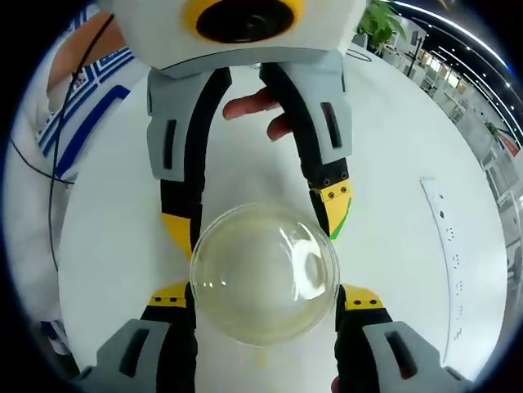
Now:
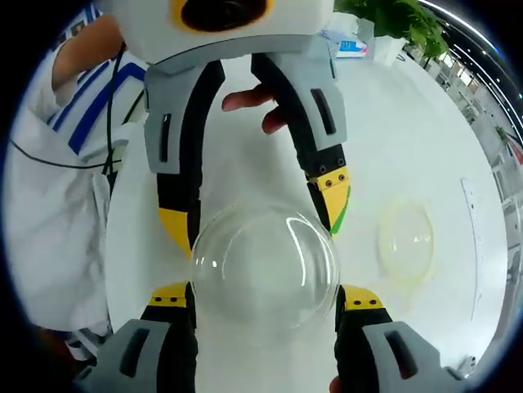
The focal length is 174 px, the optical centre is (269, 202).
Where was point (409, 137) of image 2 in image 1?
hidden
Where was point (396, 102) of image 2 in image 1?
hidden
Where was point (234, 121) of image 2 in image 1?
[128, 156]
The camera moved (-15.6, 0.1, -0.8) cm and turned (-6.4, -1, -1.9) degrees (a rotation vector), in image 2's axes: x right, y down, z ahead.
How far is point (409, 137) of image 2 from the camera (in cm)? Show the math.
In image 1: hidden, so can't triangulate
Depth by eye ≈ 19.5 cm
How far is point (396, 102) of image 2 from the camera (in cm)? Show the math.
In image 1: hidden, so can't triangulate
Depth by eye ≈ 22.9 cm
